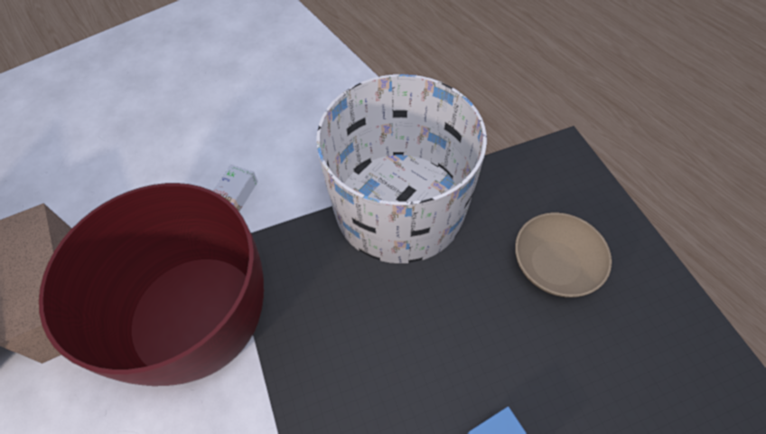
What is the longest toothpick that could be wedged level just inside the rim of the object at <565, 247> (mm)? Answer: 89
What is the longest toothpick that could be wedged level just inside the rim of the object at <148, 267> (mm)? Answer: 161
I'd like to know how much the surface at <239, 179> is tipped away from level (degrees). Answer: 0
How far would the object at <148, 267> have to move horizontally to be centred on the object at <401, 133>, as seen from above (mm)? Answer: 242
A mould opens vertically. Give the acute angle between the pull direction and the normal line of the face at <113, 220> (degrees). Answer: 87
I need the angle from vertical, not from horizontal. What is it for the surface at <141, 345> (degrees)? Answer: 90
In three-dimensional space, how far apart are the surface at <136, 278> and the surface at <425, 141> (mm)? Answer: 335
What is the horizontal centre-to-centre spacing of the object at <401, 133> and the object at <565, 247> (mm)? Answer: 177
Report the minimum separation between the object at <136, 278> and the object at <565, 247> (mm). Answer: 245
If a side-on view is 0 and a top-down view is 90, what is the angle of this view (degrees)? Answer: 59
